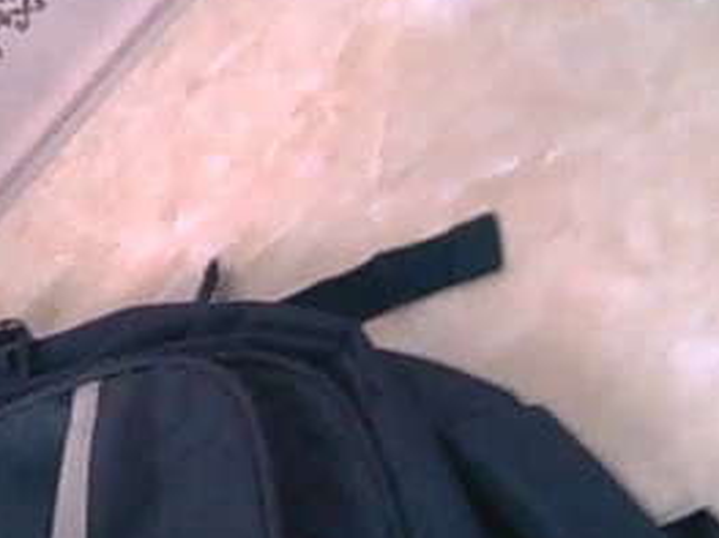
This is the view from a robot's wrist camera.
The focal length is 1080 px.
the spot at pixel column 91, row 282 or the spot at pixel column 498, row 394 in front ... The spot at pixel column 498, row 394
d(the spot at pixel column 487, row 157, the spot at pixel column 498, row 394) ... 111mm
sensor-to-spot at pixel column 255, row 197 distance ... 471mm
